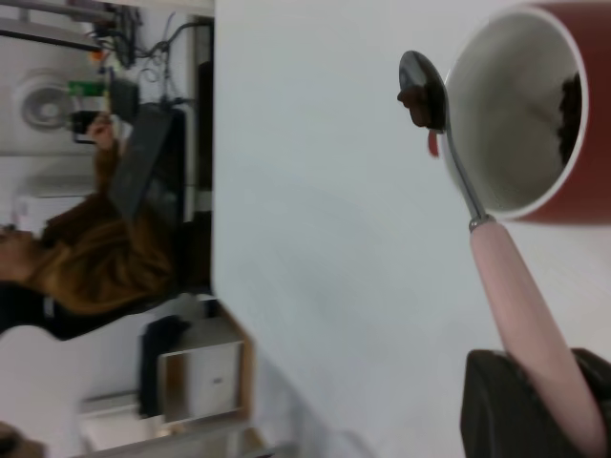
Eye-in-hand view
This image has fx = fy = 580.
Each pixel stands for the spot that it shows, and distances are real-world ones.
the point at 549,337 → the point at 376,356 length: 37.3 cm.
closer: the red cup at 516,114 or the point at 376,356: The red cup at 516,114.
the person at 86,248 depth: 177.6 cm.
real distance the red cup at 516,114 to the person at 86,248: 169.9 cm.
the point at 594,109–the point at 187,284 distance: 164.4 cm.
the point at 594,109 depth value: 18.9 cm.
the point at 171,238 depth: 167.2 cm.
